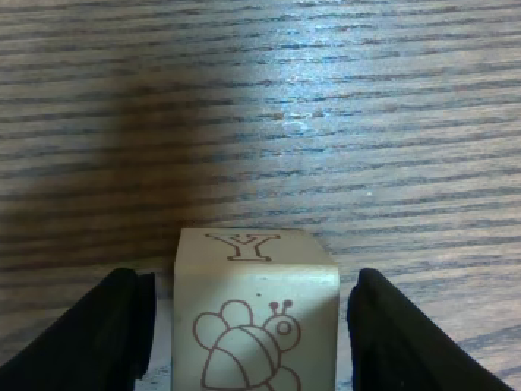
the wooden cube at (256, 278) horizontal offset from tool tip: 0.5 cm to the right.
